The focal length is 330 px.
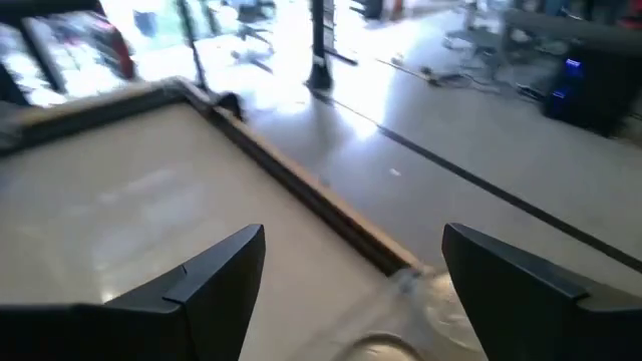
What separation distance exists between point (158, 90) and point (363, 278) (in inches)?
23.50

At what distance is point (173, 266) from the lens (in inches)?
14.30

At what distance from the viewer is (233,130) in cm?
56.0

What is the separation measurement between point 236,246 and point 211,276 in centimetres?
1.8

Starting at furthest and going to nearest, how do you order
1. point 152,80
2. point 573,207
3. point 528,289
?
point 573,207 → point 152,80 → point 528,289

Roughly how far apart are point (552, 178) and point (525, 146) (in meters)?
0.323

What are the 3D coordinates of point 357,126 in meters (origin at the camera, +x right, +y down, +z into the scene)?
(0.216, -0.388, 2.302)

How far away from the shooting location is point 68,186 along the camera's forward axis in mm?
470

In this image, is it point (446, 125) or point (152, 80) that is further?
point (446, 125)

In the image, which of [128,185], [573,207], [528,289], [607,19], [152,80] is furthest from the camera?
[607,19]

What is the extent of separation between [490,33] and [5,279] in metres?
3.837

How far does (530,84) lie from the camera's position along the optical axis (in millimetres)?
2647

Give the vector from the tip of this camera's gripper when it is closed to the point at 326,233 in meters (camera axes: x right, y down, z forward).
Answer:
(-0.011, 0.043, 0.289)

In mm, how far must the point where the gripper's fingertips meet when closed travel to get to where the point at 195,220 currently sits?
357

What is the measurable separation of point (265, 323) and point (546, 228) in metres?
1.687

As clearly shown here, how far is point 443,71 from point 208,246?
3.097m

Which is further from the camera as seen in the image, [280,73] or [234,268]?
[280,73]

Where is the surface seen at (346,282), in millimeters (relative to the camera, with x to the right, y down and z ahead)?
(21, 106, 346)

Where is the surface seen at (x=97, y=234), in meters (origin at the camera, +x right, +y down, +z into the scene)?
(-0.282, 0.064, 0.399)

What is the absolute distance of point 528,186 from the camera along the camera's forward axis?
71.06 inches

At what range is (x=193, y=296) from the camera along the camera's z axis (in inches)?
2.44

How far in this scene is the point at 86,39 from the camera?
2.766 metres

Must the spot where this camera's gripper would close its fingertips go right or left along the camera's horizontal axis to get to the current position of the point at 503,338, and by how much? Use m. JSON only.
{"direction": "right", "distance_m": 0.031}

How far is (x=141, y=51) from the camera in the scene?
9.816 feet

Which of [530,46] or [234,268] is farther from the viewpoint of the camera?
[530,46]

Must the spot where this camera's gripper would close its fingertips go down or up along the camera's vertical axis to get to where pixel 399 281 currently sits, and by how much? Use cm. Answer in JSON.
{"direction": "down", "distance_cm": 8.5}

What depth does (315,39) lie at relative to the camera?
263.2 cm
